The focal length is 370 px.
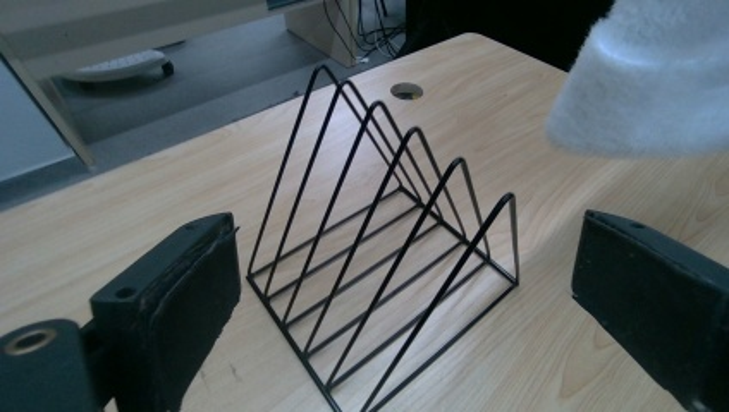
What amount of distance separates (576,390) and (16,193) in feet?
5.094

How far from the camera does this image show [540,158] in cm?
46.2

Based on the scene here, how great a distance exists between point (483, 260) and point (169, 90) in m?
1.680

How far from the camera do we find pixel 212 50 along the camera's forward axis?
185.4 centimetres

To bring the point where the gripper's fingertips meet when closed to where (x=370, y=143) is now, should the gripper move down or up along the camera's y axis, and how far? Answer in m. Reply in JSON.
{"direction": "up", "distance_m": 0.088}

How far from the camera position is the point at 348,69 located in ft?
5.805

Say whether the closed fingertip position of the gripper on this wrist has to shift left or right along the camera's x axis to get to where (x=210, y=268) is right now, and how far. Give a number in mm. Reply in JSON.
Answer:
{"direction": "left", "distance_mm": 41}

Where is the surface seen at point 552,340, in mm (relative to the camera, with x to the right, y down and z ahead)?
(156, 112, 307)

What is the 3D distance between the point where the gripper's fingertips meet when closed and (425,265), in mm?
251

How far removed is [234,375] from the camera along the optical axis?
0.287 m

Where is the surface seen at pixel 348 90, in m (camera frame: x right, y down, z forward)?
(-0.025, -0.174, 0.559)

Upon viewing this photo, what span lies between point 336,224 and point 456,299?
139 mm

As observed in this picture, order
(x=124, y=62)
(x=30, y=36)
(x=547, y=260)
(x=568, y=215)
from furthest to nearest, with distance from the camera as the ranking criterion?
(x=124, y=62), (x=30, y=36), (x=568, y=215), (x=547, y=260)

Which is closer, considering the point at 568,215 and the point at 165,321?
the point at 165,321

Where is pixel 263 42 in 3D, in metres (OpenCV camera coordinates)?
(-0.526, -0.857, 1.937)

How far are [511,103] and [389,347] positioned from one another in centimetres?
40.6

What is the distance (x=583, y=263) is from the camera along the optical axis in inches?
3.44

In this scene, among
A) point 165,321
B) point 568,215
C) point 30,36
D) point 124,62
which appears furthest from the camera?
point 124,62

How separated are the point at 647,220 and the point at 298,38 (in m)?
1.925

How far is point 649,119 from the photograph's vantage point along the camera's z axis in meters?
0.239

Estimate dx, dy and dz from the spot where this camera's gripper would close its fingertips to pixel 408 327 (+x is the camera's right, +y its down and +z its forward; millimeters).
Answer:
(26, 93, 196)

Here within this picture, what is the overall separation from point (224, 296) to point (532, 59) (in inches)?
27.23

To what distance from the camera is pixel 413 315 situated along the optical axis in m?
0.321

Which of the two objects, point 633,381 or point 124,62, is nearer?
point 633,381

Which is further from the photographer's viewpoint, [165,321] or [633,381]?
[633,381]

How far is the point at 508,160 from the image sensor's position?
45.9cm

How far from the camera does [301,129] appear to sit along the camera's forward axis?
493mm
